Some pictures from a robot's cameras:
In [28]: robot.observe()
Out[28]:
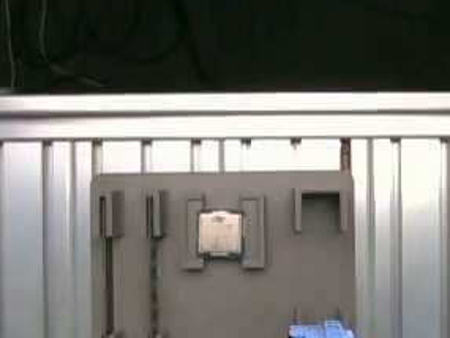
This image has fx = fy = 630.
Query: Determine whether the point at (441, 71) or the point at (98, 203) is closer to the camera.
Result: point at (98, 203)
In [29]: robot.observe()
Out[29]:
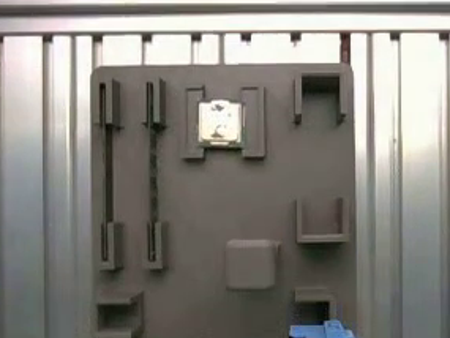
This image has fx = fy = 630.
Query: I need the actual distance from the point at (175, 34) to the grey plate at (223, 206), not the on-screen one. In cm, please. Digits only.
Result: 14.3
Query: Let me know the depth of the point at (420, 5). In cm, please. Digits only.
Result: 49.6
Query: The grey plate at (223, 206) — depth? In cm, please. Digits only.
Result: 48.9
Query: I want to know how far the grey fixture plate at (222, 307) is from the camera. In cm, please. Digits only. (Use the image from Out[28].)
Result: 48.2
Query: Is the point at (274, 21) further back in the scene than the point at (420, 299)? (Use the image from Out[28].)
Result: yes
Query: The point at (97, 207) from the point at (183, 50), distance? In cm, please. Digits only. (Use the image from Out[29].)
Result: 14.2
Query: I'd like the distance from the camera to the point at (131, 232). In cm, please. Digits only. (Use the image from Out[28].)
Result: 49.3
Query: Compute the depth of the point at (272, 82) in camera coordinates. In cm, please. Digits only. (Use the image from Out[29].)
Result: 49.2
